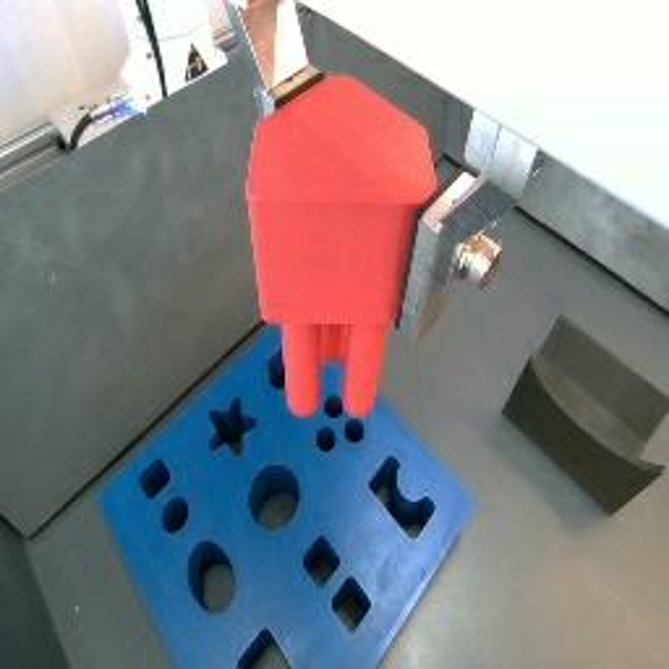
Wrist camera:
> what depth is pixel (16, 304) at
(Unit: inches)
Approximately 13.8 in.
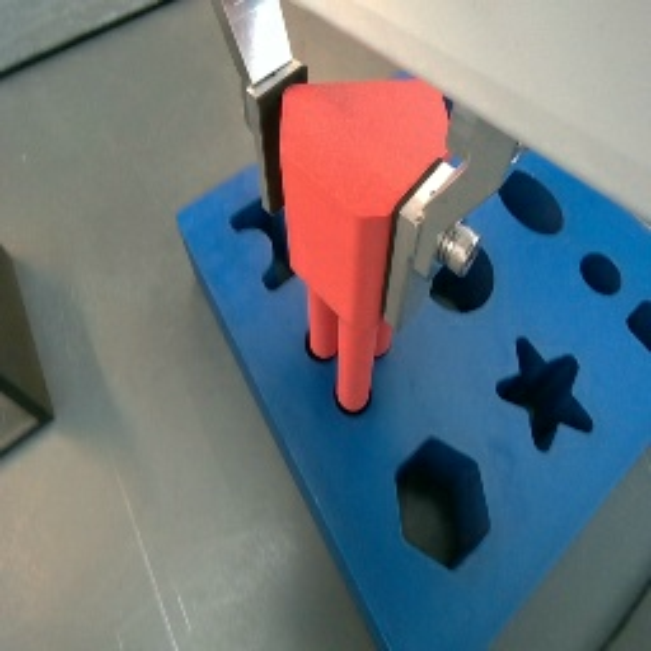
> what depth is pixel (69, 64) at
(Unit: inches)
Approximately 15.0 in.
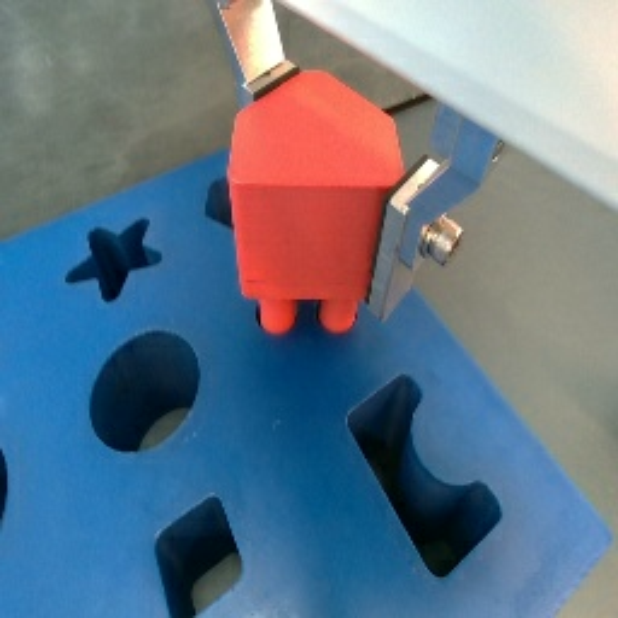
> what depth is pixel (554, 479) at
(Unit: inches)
Approximately 5.1 in.
